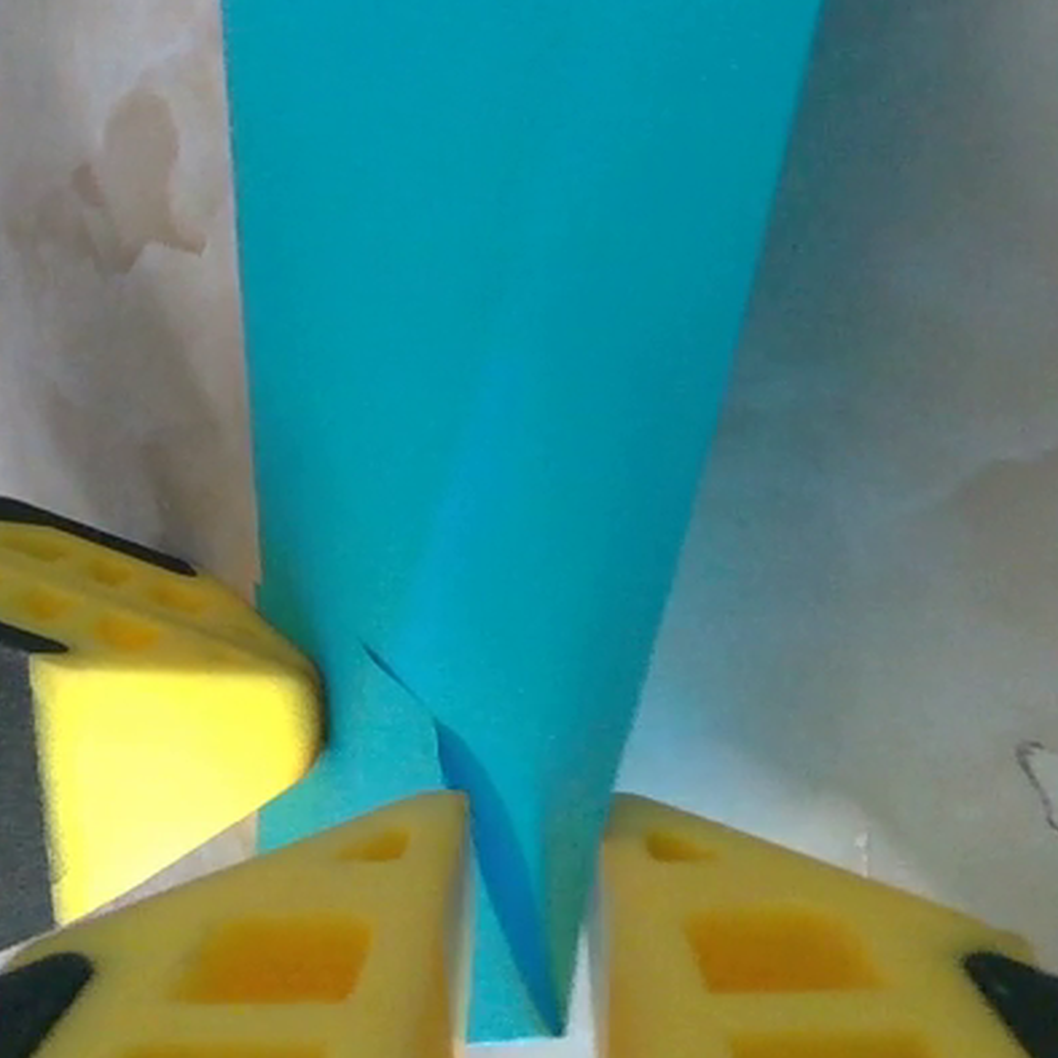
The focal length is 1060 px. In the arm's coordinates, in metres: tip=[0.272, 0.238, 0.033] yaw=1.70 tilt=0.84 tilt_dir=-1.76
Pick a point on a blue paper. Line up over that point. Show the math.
Blue paper: at (519, 12)
Where the gripper would land: (692, 754)
Gap right in the picture ≈ -0.017 m
Gap up in the picture ≈ 0.073 m
Picture right, in the arm's axes = (cos(yaw), sin(yaw)) = (cos(1.70), sin(1.70)) = (-0.129, 0.992)
Picture up, in the arm's axes = (-sin(yaw), cos(yaw)) = (-0.992, -0.129)
Move = gap right × picture right + gap up × picture up = -0.017 × (-0.129, 0.992) + 0.073 × (-0.992, -0.129) = (-0.070, -0.026) m
Target = tip + move = (0.272, 0.238) + (-0.070, -0.026) = (0.202, 0.212) m
Distance to move = √((-0.070)² + (-0.026)²) = 0.075 m
Lined up already (within 0.02 m)? 0.075 ≥ 0.02, so no
